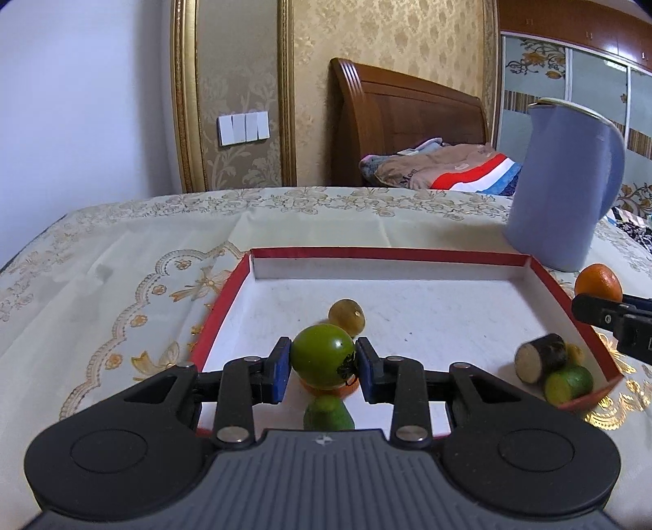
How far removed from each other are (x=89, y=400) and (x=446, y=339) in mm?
297

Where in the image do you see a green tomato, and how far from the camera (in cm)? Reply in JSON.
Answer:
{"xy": [322, 354], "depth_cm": 13.4}

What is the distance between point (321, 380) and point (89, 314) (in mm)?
275

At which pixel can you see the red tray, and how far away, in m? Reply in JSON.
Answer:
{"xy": [391, 255], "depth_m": 0.299}

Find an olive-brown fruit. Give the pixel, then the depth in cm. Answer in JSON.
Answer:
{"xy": [345, 313], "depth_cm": 23.5}

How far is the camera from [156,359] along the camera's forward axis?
216mm

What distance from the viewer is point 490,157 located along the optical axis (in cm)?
148.9

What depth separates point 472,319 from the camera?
0.26 m

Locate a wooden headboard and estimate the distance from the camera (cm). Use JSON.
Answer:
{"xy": [403, 130], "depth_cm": 129.0}

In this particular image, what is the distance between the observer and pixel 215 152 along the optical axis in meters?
0.80

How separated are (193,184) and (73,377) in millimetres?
700

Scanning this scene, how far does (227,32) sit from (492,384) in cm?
97.5

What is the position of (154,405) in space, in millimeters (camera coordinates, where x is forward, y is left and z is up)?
(64, 43, -35)

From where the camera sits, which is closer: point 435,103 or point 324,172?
point 324,172

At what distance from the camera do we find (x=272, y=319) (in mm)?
259

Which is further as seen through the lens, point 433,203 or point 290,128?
point 290,128

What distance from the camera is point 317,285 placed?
299mm

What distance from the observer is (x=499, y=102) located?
2490 millimetres

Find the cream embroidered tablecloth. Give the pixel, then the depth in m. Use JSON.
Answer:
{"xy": [121, 293], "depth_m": 0.286}

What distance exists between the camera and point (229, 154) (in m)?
0.84

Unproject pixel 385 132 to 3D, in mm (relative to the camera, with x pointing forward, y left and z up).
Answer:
(1196, -266, 593)

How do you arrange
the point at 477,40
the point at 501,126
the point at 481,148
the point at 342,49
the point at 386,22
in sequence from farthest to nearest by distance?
the point at 501,126 → the point at 477,40 → the point at 481,148 → the point at 386,22 → the point at 342,49

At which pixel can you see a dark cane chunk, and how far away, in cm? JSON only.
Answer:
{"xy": [540, 357], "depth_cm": 17.2}
